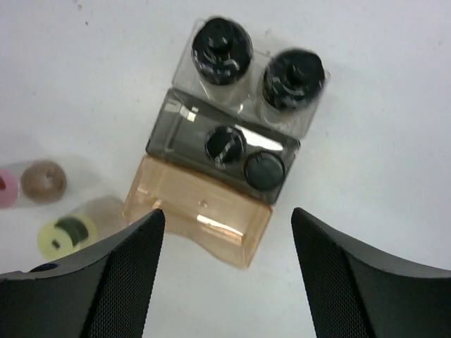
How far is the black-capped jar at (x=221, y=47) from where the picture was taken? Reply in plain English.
That's 0.229 m.
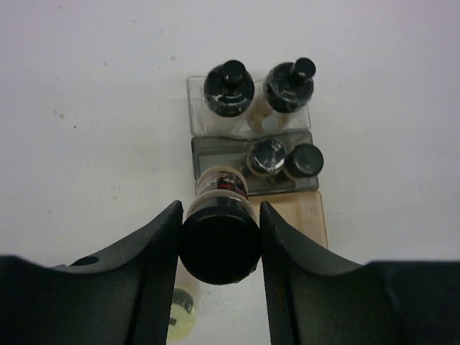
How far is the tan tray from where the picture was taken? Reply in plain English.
That's 0.424 m.
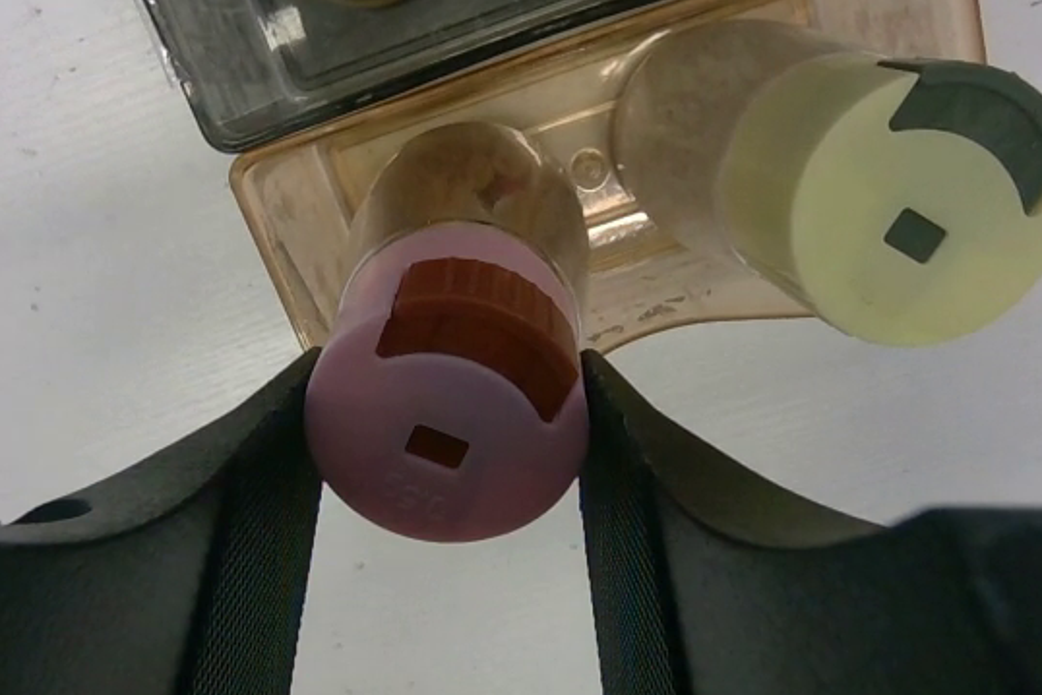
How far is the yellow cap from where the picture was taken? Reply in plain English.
That's 0.118 m.
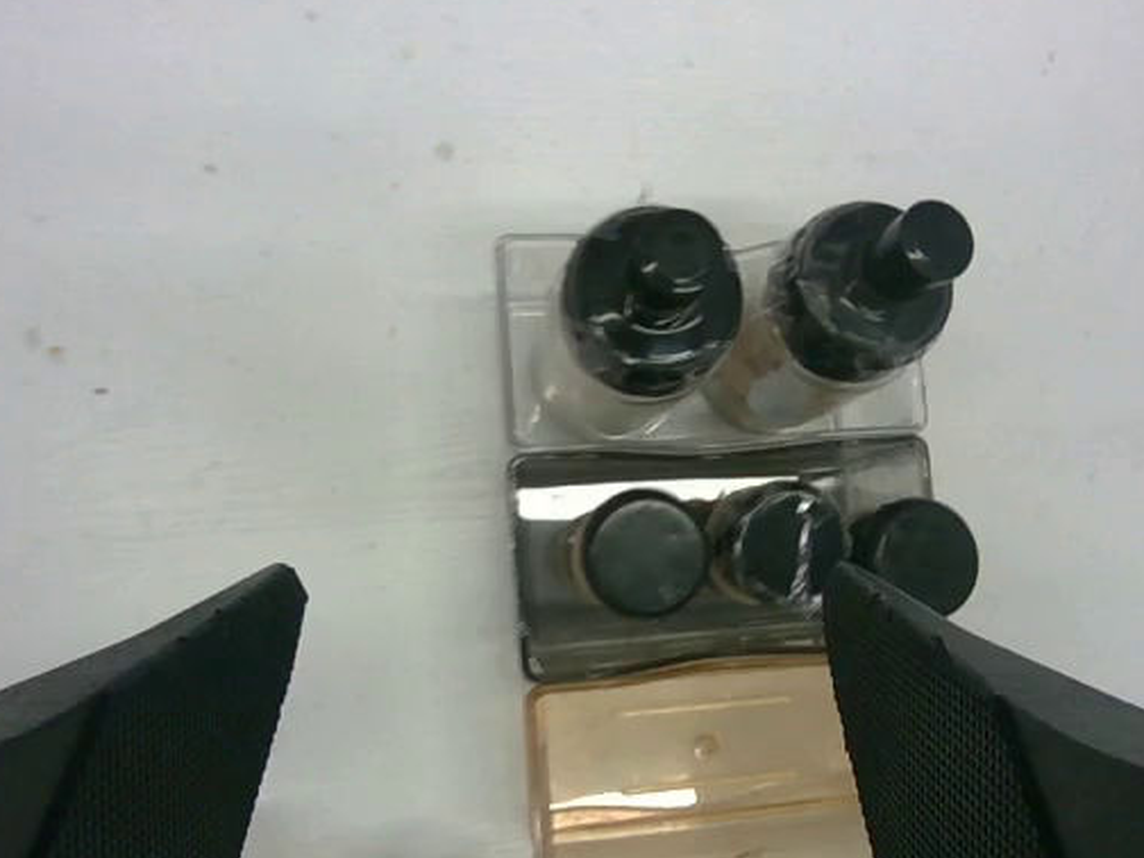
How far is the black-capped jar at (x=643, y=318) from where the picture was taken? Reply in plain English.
That's 0.266 m.
